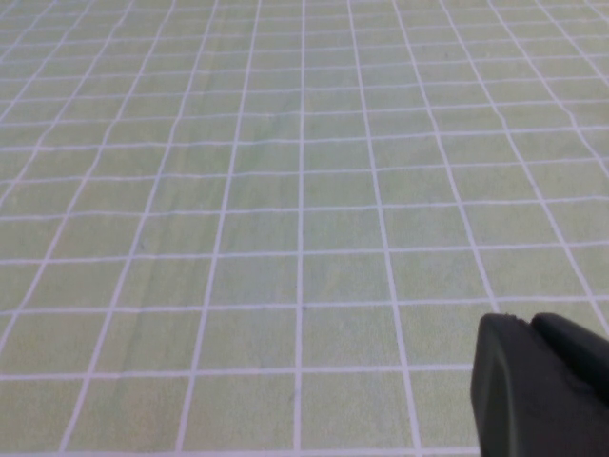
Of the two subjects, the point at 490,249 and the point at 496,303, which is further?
the point at 490,249

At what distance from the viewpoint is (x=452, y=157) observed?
1.346 feet

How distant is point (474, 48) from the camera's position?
1.808 feet

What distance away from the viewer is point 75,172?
422 mm

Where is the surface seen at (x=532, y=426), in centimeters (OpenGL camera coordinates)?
(2.9, -2.4, -7.4)

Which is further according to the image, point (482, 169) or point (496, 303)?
point (482, 169)

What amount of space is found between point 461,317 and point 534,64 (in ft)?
1.047

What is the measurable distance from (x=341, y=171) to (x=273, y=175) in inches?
1.89

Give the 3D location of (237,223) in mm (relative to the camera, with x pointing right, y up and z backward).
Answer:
(-41, 9, -367)

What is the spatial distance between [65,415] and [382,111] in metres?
0.323

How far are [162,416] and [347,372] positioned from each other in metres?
0.088

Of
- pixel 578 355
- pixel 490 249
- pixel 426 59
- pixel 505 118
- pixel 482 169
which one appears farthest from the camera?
pixel 426 59

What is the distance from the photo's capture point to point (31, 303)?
322mm

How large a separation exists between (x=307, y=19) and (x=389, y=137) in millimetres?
264

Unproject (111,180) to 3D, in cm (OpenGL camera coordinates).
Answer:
(-13.5, 4.0, -41.2)

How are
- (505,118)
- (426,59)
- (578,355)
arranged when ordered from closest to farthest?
(578,355) → (505,118) → (426,59)

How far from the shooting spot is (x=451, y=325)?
294mm

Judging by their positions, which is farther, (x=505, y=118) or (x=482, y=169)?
(x=505, y=118)

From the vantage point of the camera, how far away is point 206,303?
0.314m

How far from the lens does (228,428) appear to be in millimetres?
256

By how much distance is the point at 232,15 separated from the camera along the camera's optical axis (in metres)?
0.660

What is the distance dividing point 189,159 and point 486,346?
35.7 centimetres

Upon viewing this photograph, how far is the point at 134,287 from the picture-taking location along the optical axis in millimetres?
327
